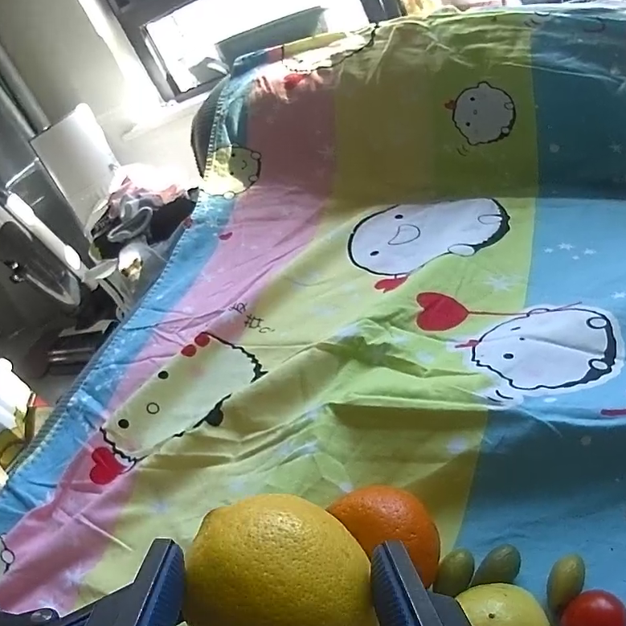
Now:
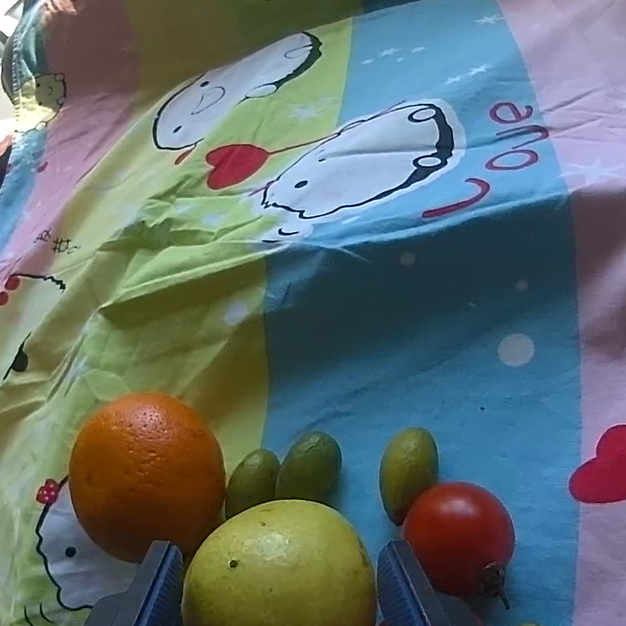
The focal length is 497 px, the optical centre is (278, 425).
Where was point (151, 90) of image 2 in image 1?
[343, 201]
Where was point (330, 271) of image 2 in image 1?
[535, 435]
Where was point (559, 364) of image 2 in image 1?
out of view
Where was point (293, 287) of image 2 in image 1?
[506, 439]
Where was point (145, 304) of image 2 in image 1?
[377, 414]
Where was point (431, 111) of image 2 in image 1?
[603, 321]
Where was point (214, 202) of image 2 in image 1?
[423, 341]
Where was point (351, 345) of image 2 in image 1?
[535, 490]
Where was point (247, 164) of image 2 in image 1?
[451, 316]
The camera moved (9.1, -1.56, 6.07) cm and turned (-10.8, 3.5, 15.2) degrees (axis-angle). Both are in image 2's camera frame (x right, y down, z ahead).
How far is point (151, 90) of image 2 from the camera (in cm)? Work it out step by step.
Match in image 1: (343, 201)
Lens distortion: too large to triangulate
Estimated depth ≈ 41.0 cm
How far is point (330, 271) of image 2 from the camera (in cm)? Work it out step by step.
Match in image 1: (535, 435)
Lens distortion: too large to triangulate
Estimated depth ≈ 17.4 cm
